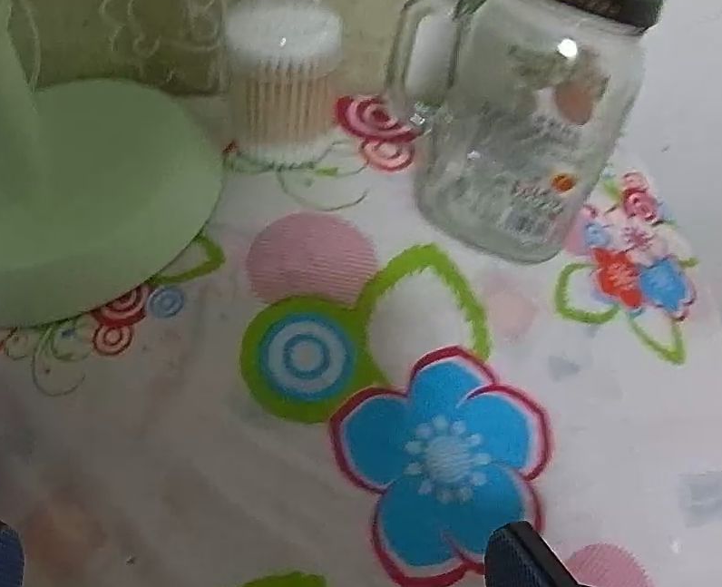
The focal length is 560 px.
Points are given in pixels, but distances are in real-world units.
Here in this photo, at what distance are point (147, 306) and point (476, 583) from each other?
0.568 ft

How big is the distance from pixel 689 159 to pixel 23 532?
52.5 centimetres

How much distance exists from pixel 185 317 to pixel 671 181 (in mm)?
426

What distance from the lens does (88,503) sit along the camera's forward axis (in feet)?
0.563

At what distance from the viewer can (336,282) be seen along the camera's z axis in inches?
9.67

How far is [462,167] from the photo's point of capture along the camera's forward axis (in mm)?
237

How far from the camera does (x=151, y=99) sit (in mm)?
283

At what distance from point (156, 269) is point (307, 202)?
0.268ft

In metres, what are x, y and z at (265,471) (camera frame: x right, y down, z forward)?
(-0.033, 0.063, 0.190)

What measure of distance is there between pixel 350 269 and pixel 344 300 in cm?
1.8

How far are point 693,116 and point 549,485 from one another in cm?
34.7

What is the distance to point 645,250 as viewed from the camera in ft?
0.959

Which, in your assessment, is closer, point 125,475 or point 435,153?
point 125,475

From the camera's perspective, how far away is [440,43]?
331 millimetres

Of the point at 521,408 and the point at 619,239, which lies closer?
the point at 521,408

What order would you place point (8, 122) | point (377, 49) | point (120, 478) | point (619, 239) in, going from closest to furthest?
point (120, 478), point (8, 122), point (619, 239), point (377, 49)

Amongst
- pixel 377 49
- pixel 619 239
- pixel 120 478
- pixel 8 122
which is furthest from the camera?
pixel 377 49

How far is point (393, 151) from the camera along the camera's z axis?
12.14 inches

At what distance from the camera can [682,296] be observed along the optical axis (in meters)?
0.276

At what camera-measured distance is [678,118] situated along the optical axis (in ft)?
1.256

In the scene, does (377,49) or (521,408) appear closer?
(521,408)

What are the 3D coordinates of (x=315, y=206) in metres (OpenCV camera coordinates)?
(-0.022, -0.043, 0.274)

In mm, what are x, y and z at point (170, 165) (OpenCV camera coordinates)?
(-89, -64, 254)
